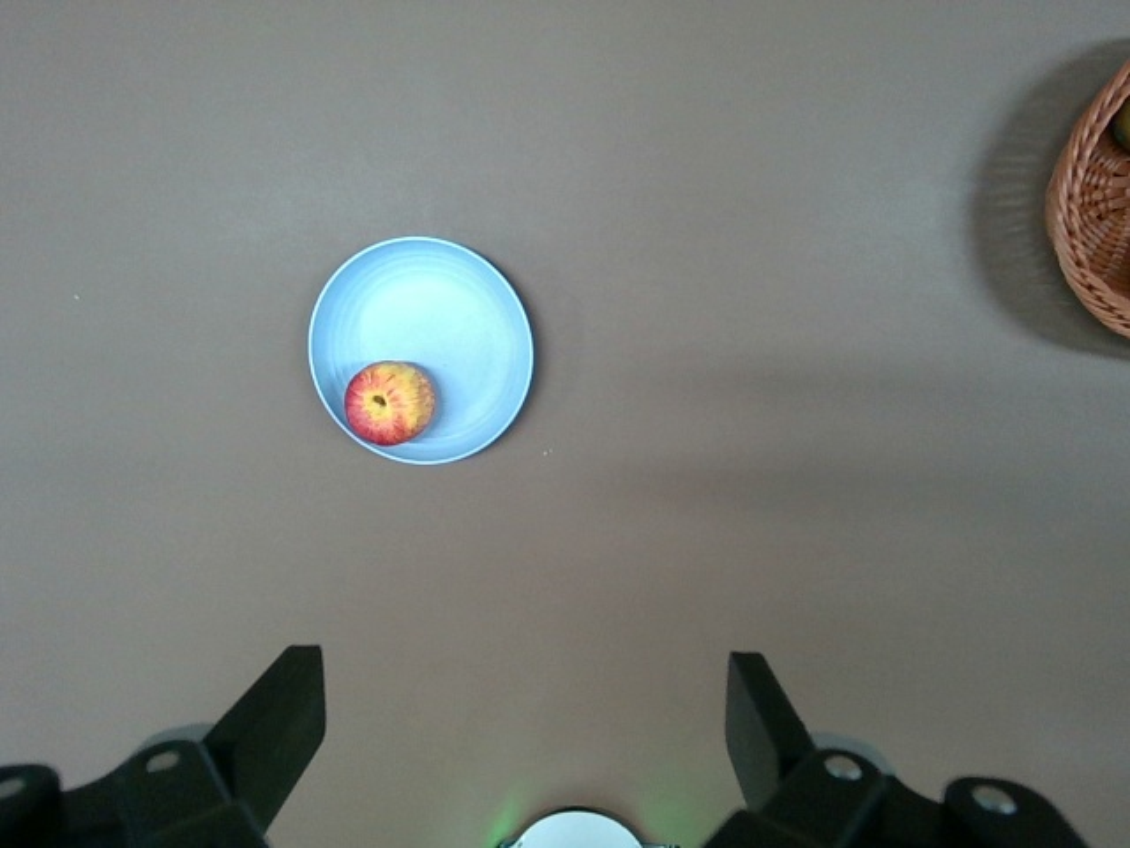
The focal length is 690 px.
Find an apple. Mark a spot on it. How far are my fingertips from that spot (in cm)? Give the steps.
Where the fingertips would meet: at (527, 690), depth ≈ 16.4 cm
Apple: at (391, 400), depth ≈ 57.4 cm
Forward = object depth − fingertip depth = 57.4 − 16.4 = 41.0 cm
Right of the fingertips ≈ -14.0 cm
Down from the fingertips ≈ -8.9 cm
Total distance = √(forward² + right² + down²) = √(41.0² + (-14.0)² + (-8.9)²) = 44.2 cm
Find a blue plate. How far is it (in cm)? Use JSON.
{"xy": [451, 318], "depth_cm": 61.1}
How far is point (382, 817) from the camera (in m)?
0.733
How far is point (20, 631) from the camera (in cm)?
69.9
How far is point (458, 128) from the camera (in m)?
0.581
